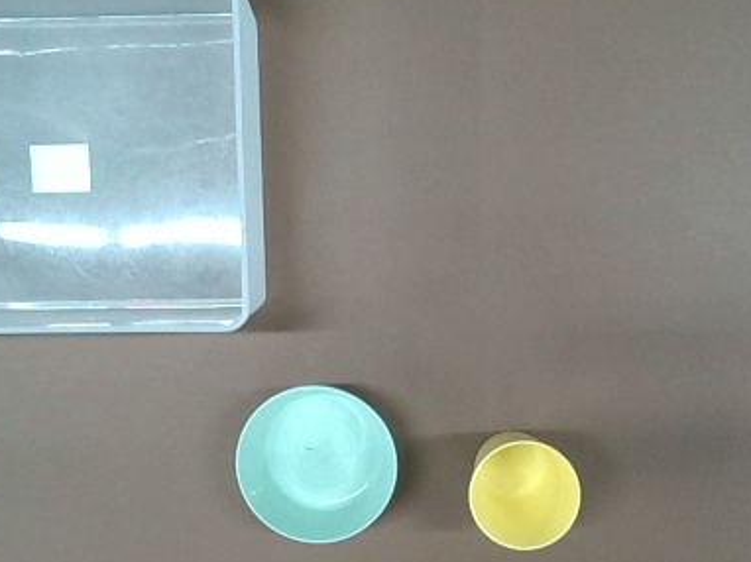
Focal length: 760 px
What's the actual width across the yellow cup? (Unit: cm) Number only. -> 9
Please tell me the depth of the yellow cup as seen from the camera. (Unit: cm) Number only. -> 60
